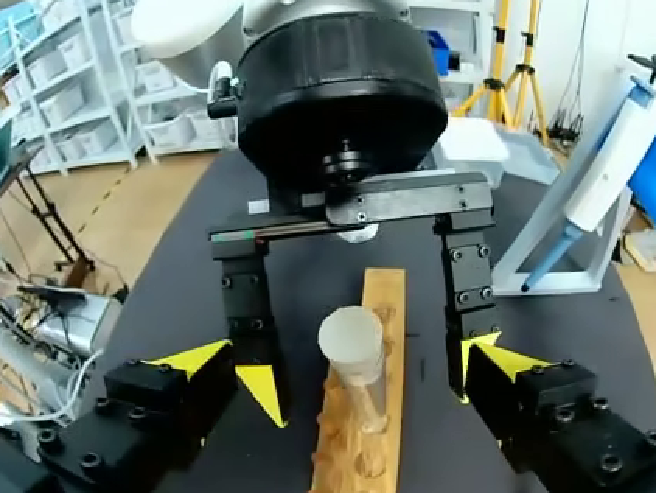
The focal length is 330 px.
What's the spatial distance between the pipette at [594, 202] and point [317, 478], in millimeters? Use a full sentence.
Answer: distance from the pipette at [594, 202] to point [317, 478] is roughly 304 millimeters
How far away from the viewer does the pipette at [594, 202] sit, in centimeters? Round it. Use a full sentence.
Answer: Relative to the camera, the pipette at [594, 202] sits at a depth of 17 centimeters.
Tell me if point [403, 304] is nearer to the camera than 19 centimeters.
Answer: No
